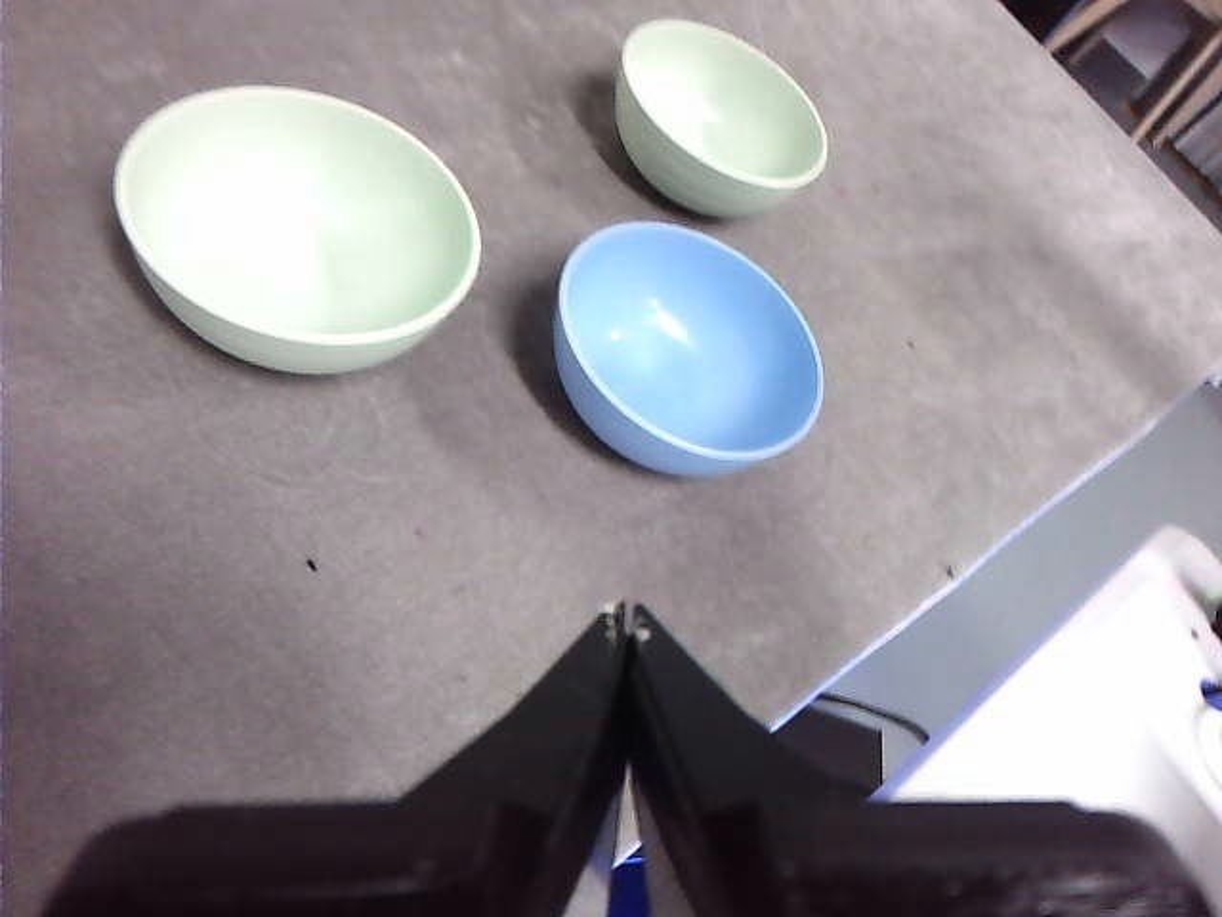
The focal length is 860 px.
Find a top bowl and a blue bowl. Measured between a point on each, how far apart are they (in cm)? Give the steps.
Top bowl: at (718, 125), depth ≈ 57.8 cm
Blue bowl: at (690, 363), depth ≈ 45.8 cm
Difference in the image plane ≈ 17.4 cm
Depth difference = 57.8 - 45.8 = 12.0 cm
Total distance = √(difference in the image plane² + depth difference²) = √(17.4² + 12.0²) = 21.1 cm
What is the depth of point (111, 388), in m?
0.34
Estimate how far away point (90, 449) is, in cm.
32.3
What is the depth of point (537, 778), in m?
0.08
